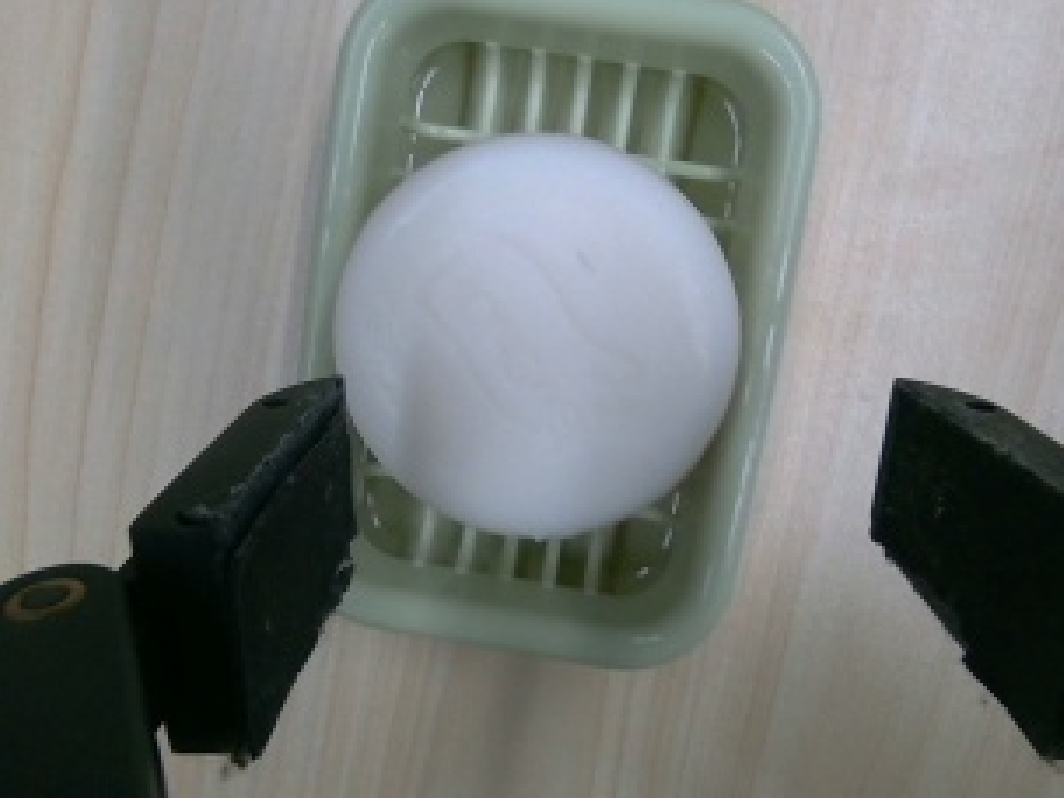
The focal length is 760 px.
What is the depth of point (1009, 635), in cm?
7.5
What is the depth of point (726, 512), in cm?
13.6
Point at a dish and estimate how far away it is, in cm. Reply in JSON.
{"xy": [778, 183], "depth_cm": 13.1}
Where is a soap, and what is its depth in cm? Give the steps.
Position in the image: (537, 330)
Edges: (334, 336), (740, 336)
Size in the image = 740 - 334 = 406 px
Physical size ≈ 6.3 cm
Depth = focal length * physical size / size in the image = 760 * 6.3 / 406 = 11.8 cm
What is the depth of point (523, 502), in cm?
11.8
